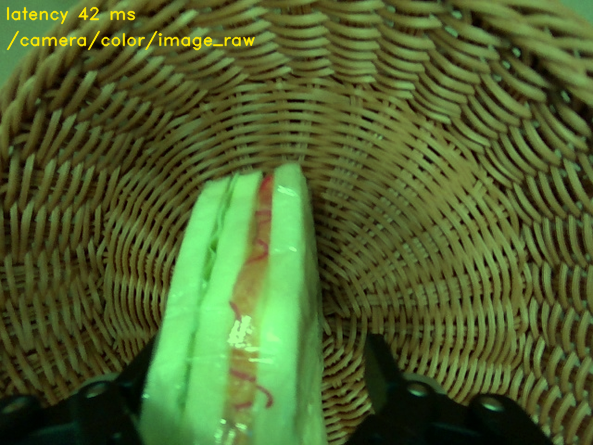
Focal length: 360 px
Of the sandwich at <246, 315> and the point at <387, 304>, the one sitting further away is the point at <387, 304>.
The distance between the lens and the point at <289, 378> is 4 inches.
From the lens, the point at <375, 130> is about 6 inches away.
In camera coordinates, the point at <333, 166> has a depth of 6 inches.
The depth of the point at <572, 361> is 6 inches.
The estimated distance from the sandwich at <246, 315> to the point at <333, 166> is 3 inches.
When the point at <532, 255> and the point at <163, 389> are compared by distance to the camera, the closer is the point at <163, 389>.
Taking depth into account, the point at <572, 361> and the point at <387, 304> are 3 inches apart.
